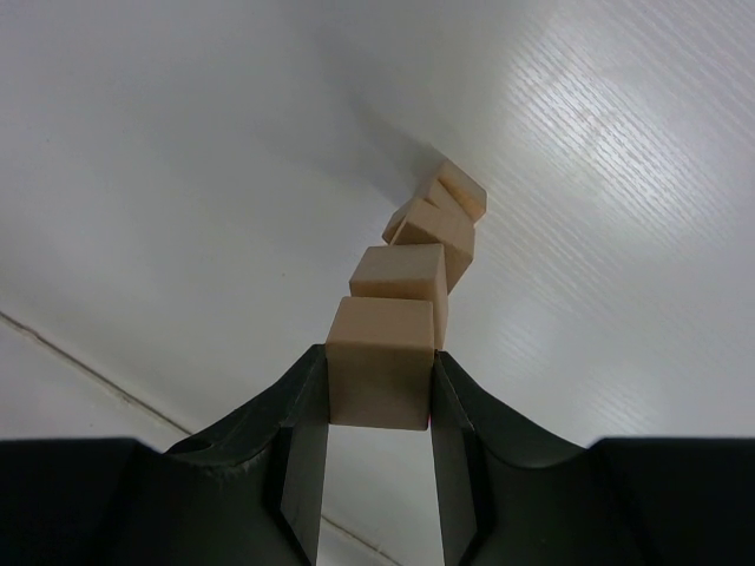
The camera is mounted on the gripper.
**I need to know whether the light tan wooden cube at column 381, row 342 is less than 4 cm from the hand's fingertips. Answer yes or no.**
yes

